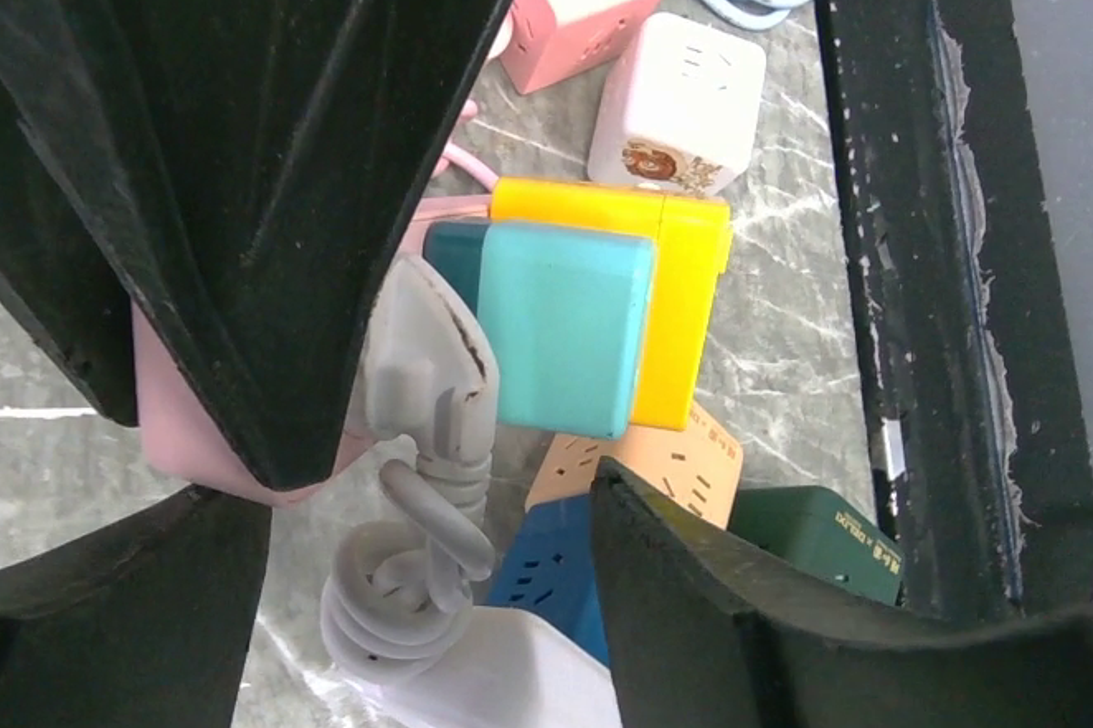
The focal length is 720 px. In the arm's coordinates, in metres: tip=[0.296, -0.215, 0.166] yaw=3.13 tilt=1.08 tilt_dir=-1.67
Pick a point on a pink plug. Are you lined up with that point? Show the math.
Pink plug: pixel (175, 439)
Going straight down, the gripper lands at: (431, 469)
Gap right in the picture ≈ -0.043 m
Gap up in the picture ≈ 0.002 m
Picture right, in the arm's axes = (cos(yaw), sin(yaw)) = (cos(3.13), sin(3.13)) = (-1.000, 0.012)
Picture up, in the arm's axes = (-sin(yaw), cos(yaw)) = (-0.012, -1.000)
Move = gap right × picture right + gap up × picture up = -0.043 × (-1.000, 0.012) + 0.002 × (-0.012, -1.000) = (0.043, -0.003) m
Target = tip + move = (0.296, -0.215) + (0.043, -0.003) = (0.339, -0.218) m
Length of the move = √(0.043² + (-0.003)²) = 0.043 m
Lined up (within 0.02 m)? 0.043 ≥ 0.02, so no
